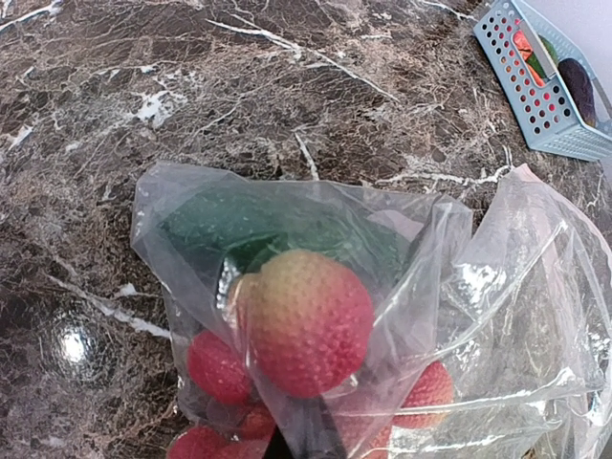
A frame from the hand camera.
Which is more close to camera, the point at (515, 167) or the point at (459, 195)?
point at (459, 195)
What's the z-distance of the point at (354, 90) from the camera? (in mm) Number only.
240
The point at (538, 113) vs the point at (243, 57): is the first one farther from the camera? Reply YES or NO.
YES.
Distance between the point at (459, 195) and the point at (515, 167) please
(in mm) Number only.
117
